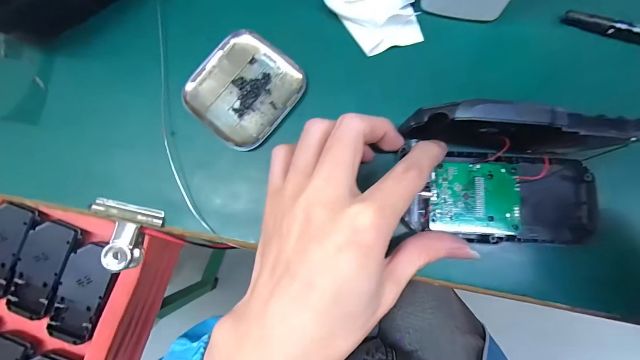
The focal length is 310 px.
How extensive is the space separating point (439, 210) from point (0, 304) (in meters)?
0.51

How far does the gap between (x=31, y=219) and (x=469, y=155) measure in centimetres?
47.8

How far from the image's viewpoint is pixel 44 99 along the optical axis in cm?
22.7

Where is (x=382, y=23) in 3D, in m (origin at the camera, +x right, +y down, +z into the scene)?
(0.044, -0.109, 0.213)

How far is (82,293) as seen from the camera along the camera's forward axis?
360mm

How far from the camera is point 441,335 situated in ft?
1.19

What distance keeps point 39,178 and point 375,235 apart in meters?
0.24

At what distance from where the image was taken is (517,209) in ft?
0.63

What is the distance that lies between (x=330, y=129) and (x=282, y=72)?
0.244 ft

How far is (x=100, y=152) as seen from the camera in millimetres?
238

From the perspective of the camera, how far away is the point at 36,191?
217mm

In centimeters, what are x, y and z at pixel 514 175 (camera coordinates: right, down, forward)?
(12.3, -0.3, 19.3)

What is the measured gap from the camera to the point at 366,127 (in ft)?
0.54

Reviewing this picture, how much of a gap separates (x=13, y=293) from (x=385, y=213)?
480 millimetres

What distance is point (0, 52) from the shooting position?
0.23 meters

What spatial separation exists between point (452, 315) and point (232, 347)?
0.31 m

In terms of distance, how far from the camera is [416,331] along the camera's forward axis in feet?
1.20

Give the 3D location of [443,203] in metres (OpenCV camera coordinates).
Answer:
(0.078, 0.015, 0.192)

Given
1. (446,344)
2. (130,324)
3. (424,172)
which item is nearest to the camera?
(424,172)

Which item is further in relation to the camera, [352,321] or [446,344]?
[446,344]

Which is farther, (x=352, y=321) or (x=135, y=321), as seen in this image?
(x=135, y=321)

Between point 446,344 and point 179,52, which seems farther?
point 446,344

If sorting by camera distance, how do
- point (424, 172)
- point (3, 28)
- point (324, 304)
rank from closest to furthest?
point (324, 304), point (424, 172), point (3, 28)
